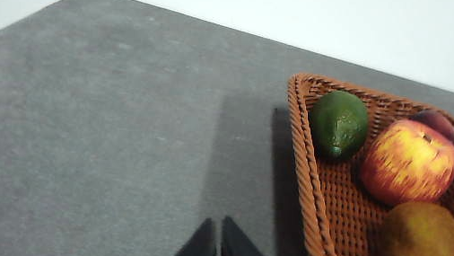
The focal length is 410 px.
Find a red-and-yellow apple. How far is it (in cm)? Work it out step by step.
Pixel: (410, 161)
Edges: (386, 203), (431, 128)
Span in pixels = sqrt((431 - 386)^2 + (203 - 128)^2) = 87 px
True span: about 7.4 cm
Depth = focal length * true span / span in pixels = 410 * 7.4 / 87 = 34.9 cm
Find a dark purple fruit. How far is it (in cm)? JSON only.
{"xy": [439, 120], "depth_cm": 38.9}
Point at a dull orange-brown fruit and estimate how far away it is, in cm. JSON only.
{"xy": [426, 253], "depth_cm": 25.3}
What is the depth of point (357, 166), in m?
0.39
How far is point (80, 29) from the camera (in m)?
0.54
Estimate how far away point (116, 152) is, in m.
0.34
